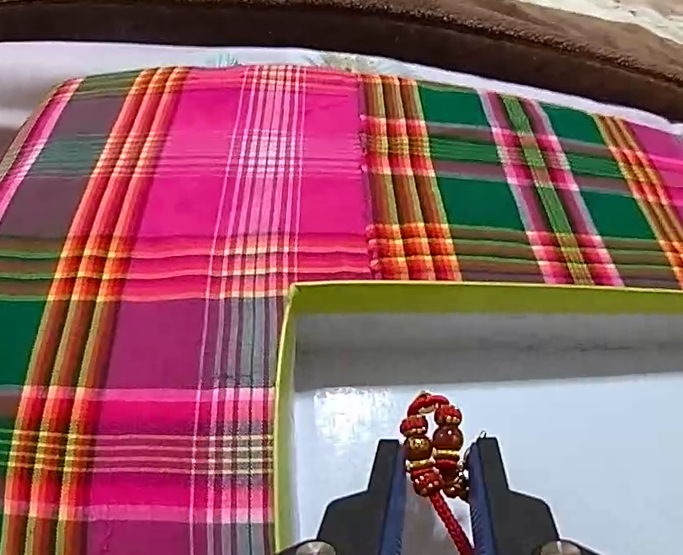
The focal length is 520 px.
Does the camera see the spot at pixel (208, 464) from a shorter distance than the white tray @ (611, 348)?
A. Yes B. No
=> A
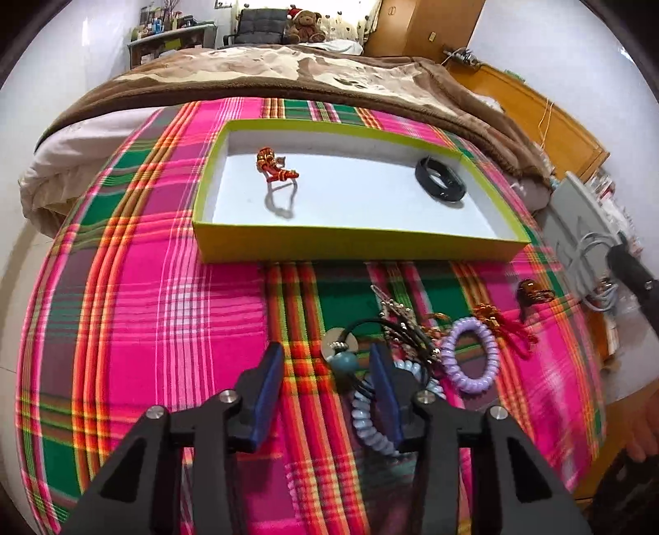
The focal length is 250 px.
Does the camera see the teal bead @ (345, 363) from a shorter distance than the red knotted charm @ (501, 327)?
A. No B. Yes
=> B
